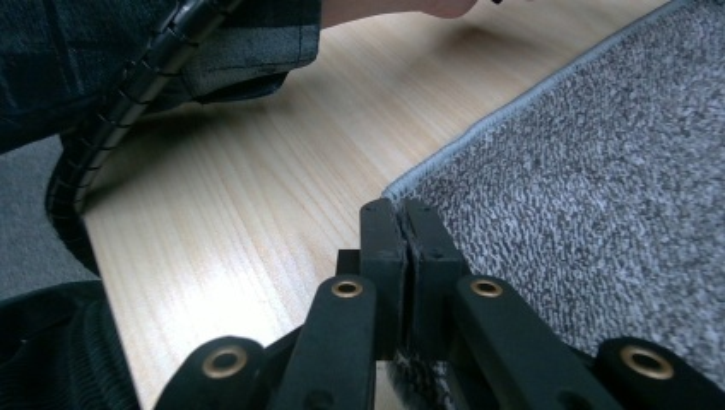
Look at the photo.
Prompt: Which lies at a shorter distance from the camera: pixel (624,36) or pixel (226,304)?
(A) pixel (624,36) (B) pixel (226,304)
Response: B

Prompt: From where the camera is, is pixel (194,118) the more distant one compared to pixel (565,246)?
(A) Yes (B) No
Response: A

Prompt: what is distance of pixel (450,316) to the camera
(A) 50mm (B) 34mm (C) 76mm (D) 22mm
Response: C

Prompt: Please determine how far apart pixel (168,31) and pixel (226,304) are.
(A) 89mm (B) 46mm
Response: A

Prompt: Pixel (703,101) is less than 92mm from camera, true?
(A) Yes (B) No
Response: B

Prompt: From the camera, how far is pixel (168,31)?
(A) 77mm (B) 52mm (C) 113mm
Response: C

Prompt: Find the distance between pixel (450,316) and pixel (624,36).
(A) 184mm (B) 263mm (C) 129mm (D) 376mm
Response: A

